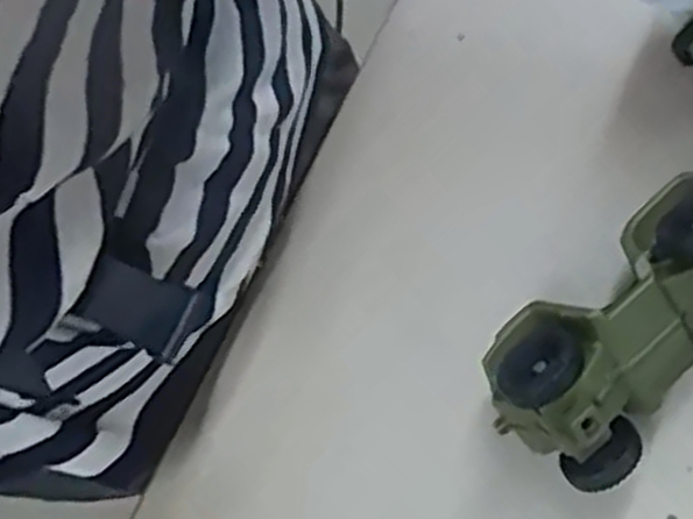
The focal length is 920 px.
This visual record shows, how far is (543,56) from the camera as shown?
588mm

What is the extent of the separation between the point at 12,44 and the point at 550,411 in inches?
11.96

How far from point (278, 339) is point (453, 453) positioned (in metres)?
0.13

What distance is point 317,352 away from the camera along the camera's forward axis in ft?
1.93

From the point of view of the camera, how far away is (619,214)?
57.7 centimetres

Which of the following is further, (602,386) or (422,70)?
(422,70)

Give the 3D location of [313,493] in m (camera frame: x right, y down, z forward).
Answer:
(-0.016, 0.139, 0.553)

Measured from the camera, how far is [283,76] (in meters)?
0.47

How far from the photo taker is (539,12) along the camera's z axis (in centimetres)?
58.4

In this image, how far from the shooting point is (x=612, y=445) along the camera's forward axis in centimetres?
46.4

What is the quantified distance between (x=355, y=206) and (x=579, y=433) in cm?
23.2

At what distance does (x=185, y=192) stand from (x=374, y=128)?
0.735 feet

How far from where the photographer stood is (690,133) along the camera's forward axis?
0.55 metres

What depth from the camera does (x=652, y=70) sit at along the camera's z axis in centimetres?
56.2

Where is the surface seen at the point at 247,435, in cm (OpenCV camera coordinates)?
(-5.5, 10.5, 56.3)

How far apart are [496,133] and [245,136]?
22.3cm

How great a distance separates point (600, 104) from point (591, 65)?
1.00 inches

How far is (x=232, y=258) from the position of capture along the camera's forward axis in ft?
1.52

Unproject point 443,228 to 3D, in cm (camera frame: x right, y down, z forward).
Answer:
(6.7, -2.0, 60.4)
